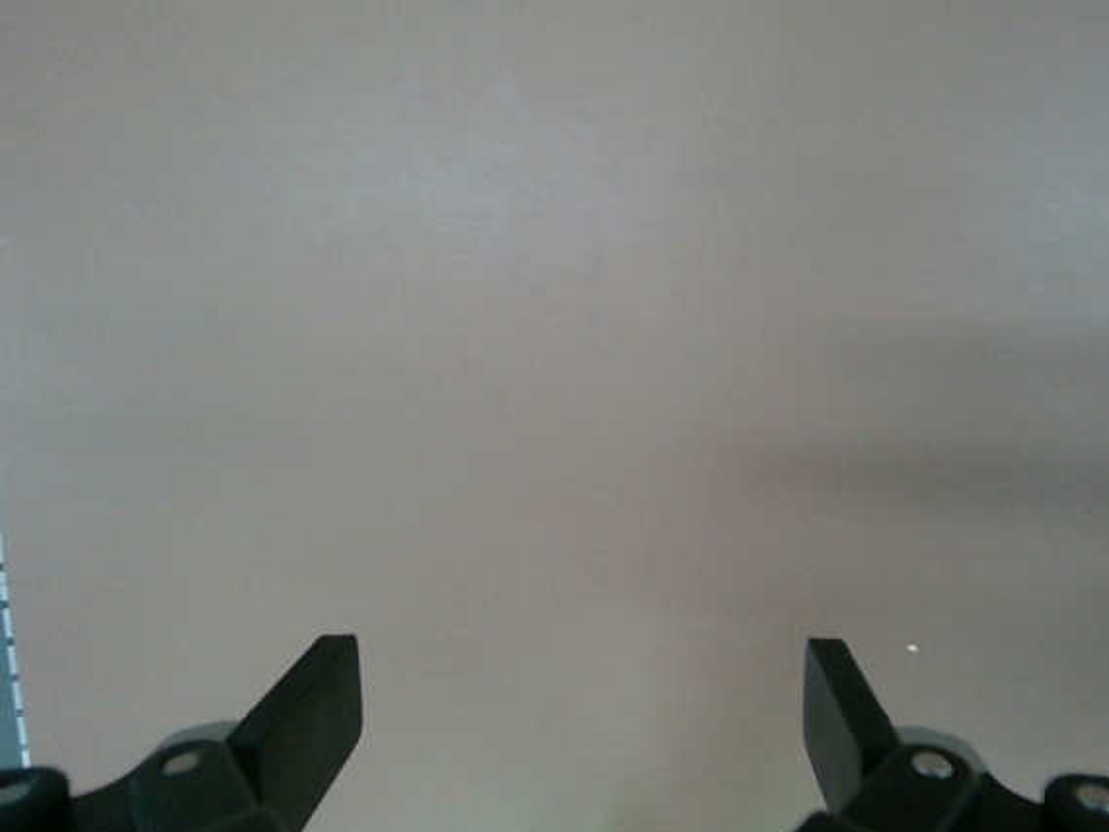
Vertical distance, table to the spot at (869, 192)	0 mm
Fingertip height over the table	454 mm
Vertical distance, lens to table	602 mm
